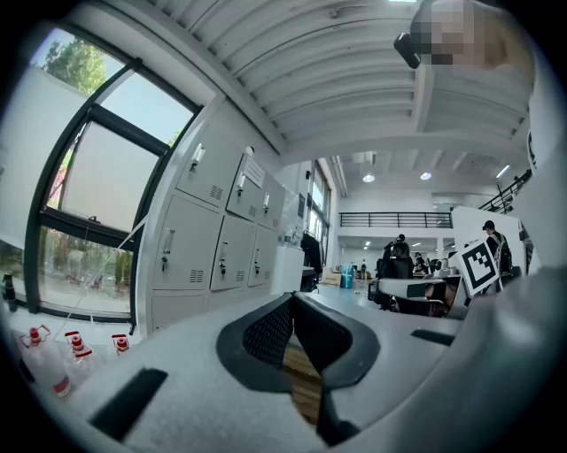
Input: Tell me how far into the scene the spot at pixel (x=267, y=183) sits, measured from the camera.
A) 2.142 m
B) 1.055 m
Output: B) 1.055 m
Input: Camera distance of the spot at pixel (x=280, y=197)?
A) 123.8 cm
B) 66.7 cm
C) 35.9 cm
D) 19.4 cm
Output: A) 123.8 cm
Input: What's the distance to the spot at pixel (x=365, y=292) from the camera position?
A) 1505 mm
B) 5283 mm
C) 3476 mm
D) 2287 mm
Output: C) 3476 mm
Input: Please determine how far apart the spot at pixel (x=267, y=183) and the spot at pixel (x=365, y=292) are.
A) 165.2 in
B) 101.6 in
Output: A) 165.2 in
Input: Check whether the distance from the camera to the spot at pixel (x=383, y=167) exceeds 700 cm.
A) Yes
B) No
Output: B) No
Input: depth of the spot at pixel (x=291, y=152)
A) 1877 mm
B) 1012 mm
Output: A) 1877 mm
